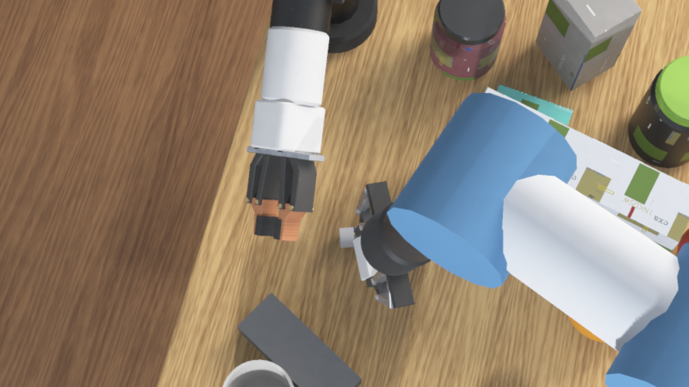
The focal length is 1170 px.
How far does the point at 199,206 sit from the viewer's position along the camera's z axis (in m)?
1.973

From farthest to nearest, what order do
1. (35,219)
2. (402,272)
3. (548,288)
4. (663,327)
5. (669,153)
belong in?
(35,219)
(669,153)
(402,272)
(548,288)
(663,327)

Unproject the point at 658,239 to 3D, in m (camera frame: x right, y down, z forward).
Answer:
(0.292, 0.043, 1.090)

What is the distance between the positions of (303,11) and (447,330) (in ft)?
1.191

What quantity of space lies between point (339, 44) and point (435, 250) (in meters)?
0.505

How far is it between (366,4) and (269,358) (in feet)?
1.328

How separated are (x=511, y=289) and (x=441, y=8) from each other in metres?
0.302

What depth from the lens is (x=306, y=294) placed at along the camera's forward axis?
1228mm

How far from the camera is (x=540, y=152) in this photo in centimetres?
79.5

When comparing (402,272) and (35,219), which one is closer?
(402,272)

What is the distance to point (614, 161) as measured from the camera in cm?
109.9

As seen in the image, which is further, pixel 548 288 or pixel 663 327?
pixel 548 288

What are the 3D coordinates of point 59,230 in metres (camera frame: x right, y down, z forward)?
(-0.477, 0.062, 1.962)

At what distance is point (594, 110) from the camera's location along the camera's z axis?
1.290m

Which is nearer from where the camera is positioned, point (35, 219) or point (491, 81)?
point (491, 81)

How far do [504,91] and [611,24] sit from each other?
0.480 ft

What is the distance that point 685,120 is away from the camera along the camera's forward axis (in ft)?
3.766

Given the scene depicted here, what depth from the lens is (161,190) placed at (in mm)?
1983

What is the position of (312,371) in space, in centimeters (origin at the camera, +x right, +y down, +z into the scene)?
(-3.2, 17.8, 117.3)

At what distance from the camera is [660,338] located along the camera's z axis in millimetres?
713

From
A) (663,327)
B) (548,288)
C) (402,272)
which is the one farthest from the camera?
(402,272)

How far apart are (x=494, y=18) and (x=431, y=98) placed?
0.128 meters

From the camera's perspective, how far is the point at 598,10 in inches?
46.35
